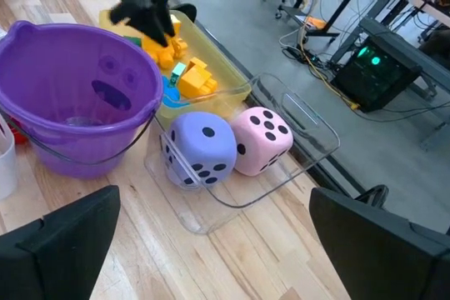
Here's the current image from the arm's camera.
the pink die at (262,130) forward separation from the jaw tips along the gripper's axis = 28.0 cm
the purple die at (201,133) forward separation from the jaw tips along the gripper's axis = 23.5 cm
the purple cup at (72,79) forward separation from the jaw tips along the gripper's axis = 26.8 cm
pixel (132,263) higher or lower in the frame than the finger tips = lower
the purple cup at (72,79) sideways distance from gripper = left 16.5 cm
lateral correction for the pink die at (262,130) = right
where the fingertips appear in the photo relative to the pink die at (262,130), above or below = below
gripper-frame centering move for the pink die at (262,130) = right 9.1 cm, down 5.3 cm
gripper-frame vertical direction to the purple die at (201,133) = down
